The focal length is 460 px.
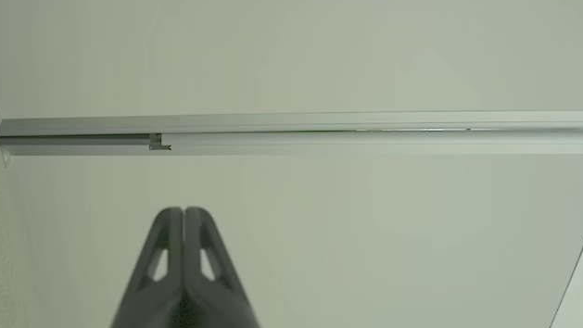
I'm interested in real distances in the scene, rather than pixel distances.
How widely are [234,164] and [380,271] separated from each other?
360 mm

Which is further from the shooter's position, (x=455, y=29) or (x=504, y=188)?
(x=504, y=188)

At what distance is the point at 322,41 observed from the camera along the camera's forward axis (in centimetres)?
71.2

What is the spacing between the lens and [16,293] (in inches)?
14.38

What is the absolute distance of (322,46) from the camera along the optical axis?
2.348 feet

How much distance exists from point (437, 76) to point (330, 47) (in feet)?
0.582

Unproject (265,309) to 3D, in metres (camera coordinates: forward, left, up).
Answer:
(0.890, 0.049, -0.282)

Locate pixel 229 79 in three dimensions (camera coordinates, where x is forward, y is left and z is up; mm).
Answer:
(706, 95, 132)

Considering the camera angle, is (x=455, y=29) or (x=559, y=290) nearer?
(x=455, y=29)

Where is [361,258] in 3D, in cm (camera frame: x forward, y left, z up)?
(89.0, -12.8, -17.5)

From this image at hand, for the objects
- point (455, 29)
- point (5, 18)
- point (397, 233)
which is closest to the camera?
point (5, 18)

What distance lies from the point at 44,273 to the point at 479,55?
82.3 centimetres

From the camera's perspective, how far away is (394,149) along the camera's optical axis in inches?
31.52

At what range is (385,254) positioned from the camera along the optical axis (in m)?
0.896

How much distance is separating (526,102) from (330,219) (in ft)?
1.176

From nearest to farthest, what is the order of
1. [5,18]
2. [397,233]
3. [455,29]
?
[5,18] → [455,29] → [397,233]

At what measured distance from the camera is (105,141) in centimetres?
70.7

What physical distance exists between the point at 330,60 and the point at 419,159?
0.238m

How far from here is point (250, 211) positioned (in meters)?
0.807

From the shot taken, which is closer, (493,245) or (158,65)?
(158,65)

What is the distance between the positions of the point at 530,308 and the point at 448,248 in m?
0.249

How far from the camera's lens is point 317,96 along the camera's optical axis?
0.746m

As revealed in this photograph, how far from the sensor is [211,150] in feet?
2.447
